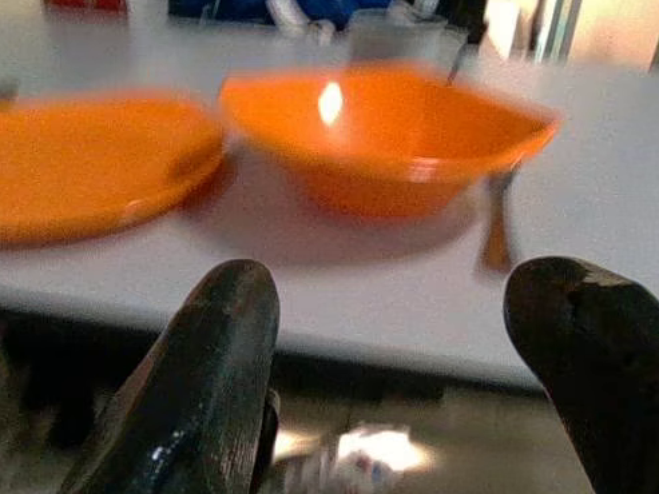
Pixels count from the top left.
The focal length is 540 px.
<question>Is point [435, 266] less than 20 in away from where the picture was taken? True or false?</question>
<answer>true</answer>
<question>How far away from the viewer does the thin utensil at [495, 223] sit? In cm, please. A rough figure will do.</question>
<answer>Somewhere near 32 cm.</answer>
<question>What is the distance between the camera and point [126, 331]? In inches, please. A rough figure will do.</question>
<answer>Maybe 9 in.</answer>
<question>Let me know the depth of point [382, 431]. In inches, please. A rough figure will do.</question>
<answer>Depth: 40 in.</answer>
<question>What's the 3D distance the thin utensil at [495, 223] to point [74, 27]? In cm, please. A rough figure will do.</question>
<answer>Around 73 cm.</answer>
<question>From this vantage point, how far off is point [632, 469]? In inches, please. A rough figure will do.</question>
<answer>Somewhere near 3 in.</answer>
